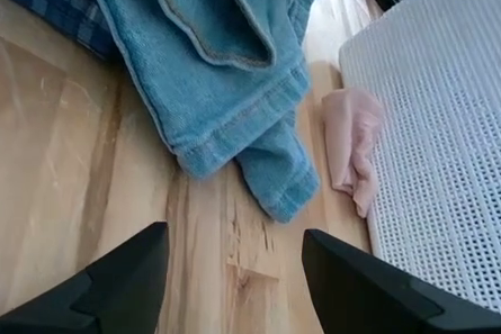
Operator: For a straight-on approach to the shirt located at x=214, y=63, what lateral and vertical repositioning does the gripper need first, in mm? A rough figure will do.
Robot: left by 5 / up by 52
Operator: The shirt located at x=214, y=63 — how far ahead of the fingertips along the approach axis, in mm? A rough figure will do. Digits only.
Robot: 61
